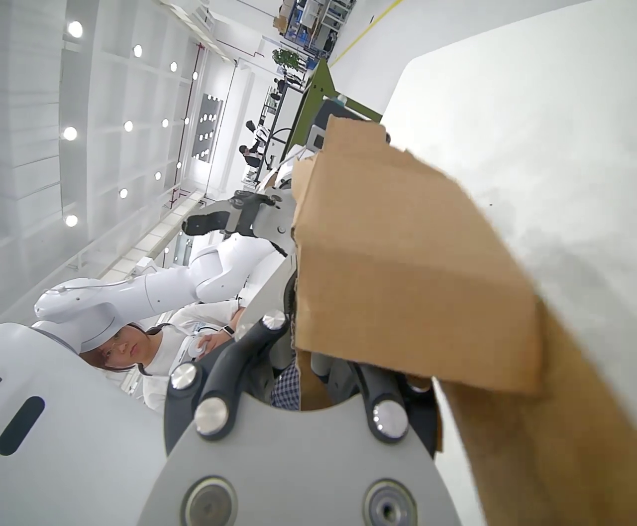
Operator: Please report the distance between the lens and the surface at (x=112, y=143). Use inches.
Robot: 165.8 in
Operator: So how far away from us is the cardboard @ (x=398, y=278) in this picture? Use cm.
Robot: 6.0 cm
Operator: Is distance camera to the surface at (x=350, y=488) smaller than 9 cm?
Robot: yes
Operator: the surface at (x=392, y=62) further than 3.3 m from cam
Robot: no
